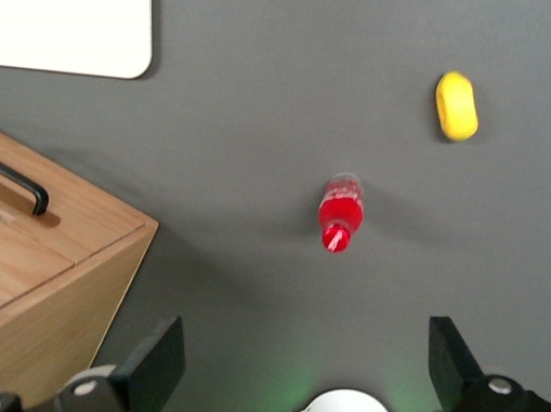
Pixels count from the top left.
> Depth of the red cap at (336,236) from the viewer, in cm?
Looking through the camera, the red cap at (336,236) is about 40.7 centimeters away.
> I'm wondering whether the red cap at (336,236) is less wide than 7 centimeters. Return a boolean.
true
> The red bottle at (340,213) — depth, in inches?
Seen from the camera, the red bottle at (340,213) lies at a depth of 17.7 inches.
